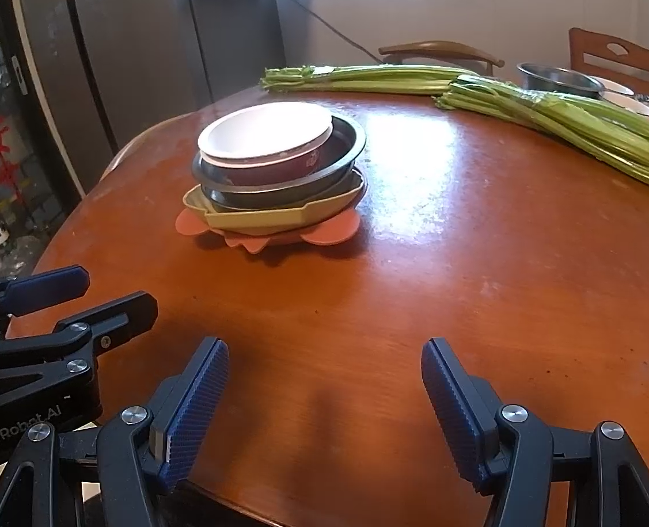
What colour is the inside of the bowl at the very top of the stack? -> The inside of the top bowl is white.
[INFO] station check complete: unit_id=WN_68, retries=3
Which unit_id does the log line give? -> The log line gives the unit_id as WN_68.
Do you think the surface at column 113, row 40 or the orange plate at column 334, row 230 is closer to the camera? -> the orange plate at column 334, row 230
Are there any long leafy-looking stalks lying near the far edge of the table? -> Yes, bundles of long stalks are lying near the far edge.
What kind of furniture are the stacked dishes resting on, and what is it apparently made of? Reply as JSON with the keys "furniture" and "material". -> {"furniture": "table", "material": "wood"}
